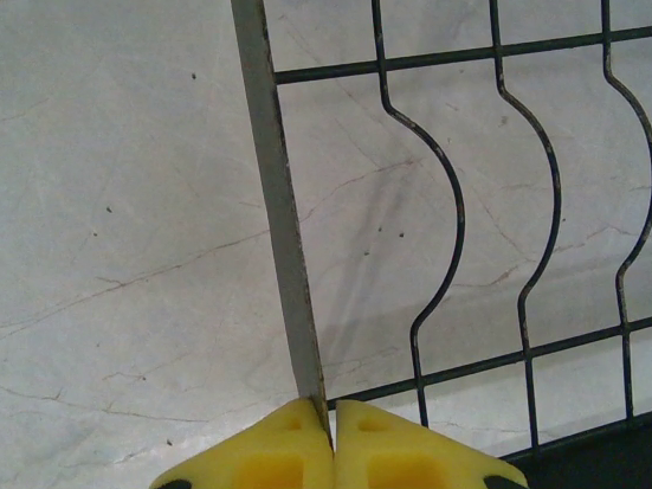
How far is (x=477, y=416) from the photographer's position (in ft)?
0.553

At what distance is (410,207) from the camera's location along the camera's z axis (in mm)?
152

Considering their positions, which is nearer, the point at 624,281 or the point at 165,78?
the point at 165,78

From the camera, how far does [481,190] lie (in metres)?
0.157

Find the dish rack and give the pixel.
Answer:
[285, 239]

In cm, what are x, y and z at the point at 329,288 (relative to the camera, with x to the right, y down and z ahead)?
(0.1, 1.4, 15.0)

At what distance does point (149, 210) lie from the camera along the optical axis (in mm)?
136

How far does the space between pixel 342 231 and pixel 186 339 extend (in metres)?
0.059

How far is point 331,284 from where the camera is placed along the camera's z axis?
0.150 meters

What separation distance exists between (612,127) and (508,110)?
4.2cm

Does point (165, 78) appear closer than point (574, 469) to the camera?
Yes

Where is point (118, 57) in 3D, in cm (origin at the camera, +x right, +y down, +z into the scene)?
(-5.7, -5.2, 12.9)

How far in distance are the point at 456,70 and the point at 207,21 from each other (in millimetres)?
78

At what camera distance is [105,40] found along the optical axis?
128mm

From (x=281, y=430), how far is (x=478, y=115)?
0.121 meters

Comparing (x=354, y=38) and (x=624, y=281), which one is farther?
(x=624, y=281)

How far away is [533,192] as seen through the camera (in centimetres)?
16.1

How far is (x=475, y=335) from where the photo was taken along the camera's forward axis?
0.164m
